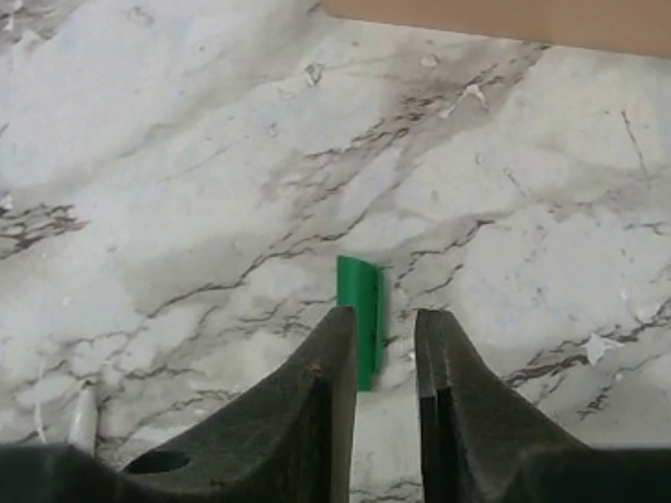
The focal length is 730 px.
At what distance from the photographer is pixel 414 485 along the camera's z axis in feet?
0.719

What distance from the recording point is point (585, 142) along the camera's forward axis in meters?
0.217

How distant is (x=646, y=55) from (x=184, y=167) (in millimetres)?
162

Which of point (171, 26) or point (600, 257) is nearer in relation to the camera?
point (600, 257)

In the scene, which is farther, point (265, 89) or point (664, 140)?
point (265, 89)

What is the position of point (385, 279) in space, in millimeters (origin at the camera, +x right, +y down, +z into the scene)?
(16, 9, 233)

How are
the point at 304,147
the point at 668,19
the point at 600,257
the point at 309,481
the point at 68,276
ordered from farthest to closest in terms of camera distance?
the point at 68,276
the point at 304,147
the point at 600,257
the point at 668,19
the point at 309,481

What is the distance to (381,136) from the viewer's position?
0.794 ft

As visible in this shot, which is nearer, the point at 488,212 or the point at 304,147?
the point at 488,212

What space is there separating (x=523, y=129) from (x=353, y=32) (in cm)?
7.1

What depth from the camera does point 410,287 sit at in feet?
0.753

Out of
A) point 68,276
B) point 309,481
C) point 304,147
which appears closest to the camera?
point 309,481

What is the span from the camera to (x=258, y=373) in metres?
0.243

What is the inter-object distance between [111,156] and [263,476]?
23.0 cm

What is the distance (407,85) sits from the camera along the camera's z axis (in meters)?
0.242

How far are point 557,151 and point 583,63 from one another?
0.099ft

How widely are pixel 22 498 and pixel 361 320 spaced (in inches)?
7.49

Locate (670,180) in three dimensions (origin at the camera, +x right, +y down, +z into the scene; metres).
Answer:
(0.100, -0.021, 0.207)

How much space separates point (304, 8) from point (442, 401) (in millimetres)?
200

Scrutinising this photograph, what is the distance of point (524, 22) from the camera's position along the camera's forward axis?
0.712 feet

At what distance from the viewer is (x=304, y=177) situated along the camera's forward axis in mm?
249

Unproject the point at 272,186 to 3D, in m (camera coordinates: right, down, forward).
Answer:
(-0.021, -0.023, 0.253)

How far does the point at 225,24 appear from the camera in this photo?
271 millimetres
